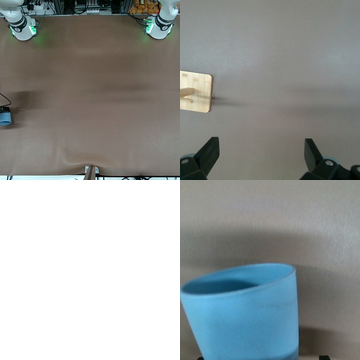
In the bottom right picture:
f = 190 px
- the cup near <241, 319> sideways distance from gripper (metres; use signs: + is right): -0.008
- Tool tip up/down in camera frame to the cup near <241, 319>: up
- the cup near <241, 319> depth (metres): 0.098
